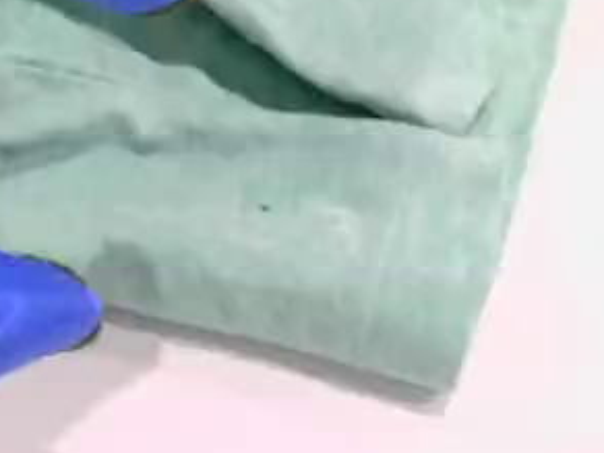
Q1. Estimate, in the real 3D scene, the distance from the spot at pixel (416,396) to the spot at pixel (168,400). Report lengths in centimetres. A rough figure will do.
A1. 5 centimetres.

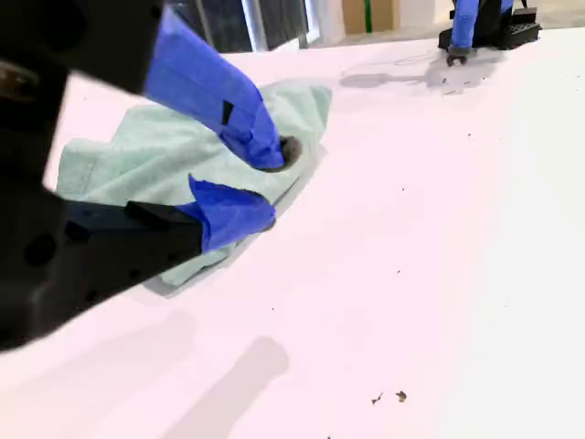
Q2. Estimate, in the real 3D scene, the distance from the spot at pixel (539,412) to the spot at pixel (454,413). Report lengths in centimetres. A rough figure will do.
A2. 2 centimetres.

